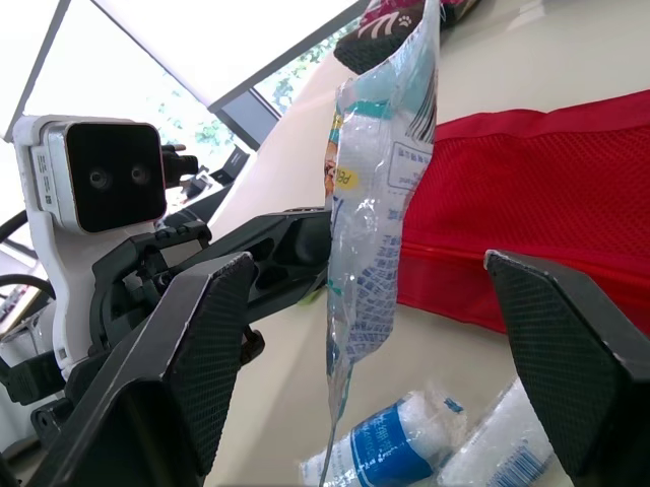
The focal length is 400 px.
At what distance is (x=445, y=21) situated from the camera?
454 mm

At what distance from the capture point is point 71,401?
14.0 centimetres

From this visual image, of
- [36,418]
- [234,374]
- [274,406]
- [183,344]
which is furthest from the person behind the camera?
[274,406]

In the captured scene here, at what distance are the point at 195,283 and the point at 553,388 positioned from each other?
71mm

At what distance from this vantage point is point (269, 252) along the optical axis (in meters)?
0.132

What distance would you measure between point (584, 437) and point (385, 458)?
0.155 metres

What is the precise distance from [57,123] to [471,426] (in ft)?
0.760

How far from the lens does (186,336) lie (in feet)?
0.206

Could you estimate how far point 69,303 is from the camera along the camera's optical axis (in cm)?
15.6

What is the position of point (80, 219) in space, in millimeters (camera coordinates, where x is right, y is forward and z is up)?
(-97, 155, 10)

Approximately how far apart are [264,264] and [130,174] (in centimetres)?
8.3

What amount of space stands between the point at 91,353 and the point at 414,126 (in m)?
0.146

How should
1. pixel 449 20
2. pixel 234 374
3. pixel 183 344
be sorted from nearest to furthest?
1. pixel 183 344
2. pixel 234 374
3. pixel 449 20

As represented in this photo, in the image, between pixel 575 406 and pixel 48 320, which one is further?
pixel 48 320

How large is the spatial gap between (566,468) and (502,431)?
0.400ft

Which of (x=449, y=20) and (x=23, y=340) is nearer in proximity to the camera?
(x=23, y=340)

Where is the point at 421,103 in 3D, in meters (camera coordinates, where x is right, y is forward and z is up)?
(0.023, 0.093, 0.033)

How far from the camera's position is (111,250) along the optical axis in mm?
172

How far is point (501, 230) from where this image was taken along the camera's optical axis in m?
0.238

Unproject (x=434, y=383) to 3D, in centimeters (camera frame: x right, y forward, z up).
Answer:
(6.2, 22.6, -8.0)

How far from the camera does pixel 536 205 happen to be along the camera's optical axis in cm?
23.2

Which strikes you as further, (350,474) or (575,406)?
(350,474)

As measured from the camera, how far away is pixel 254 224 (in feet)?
0.437
